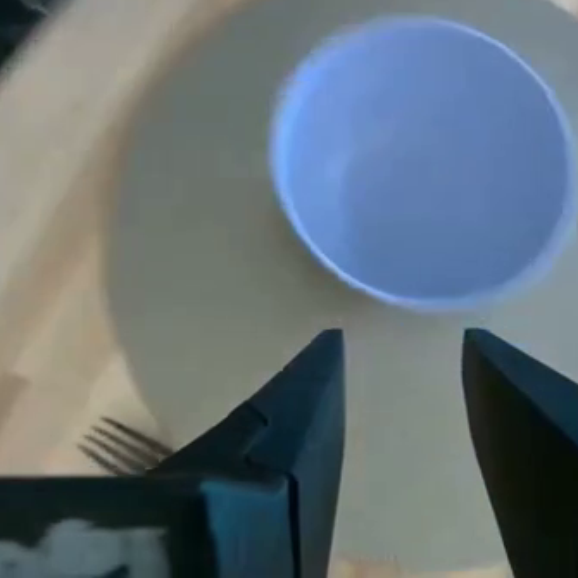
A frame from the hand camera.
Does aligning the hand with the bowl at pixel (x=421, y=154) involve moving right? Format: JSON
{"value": true}
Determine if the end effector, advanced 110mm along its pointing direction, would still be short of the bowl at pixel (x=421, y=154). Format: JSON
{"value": true}
